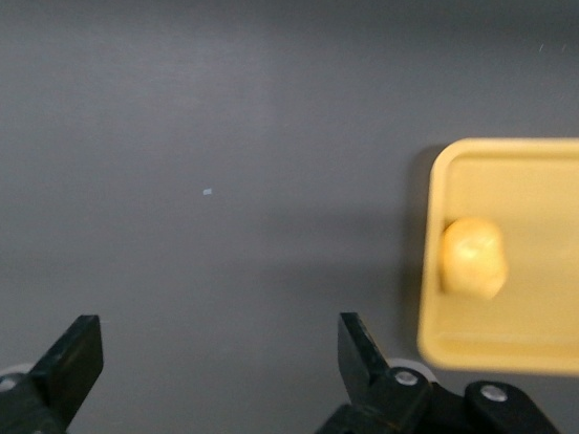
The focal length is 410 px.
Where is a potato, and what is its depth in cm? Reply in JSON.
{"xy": [474, 258], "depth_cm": 42.7}
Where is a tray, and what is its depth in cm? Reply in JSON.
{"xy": [515, 156], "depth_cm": 44.8}
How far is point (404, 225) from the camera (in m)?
0.479
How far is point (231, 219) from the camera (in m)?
0.492
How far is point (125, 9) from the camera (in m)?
0.467
